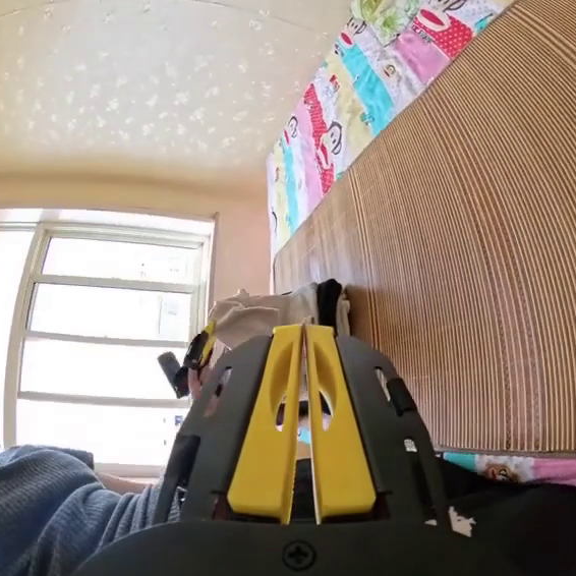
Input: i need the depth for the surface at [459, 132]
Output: Approx. 49.2 centimeters.
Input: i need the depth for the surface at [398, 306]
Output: Approx. 63.3 centimeters.
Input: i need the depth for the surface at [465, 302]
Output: Approx. 46.7 centimeters.
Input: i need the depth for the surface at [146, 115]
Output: Approx. 145.4 centimeters.
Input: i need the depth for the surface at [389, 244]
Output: Approx. 68.8 centimeters.
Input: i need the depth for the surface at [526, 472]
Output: Approx. 28.6 centimeters.
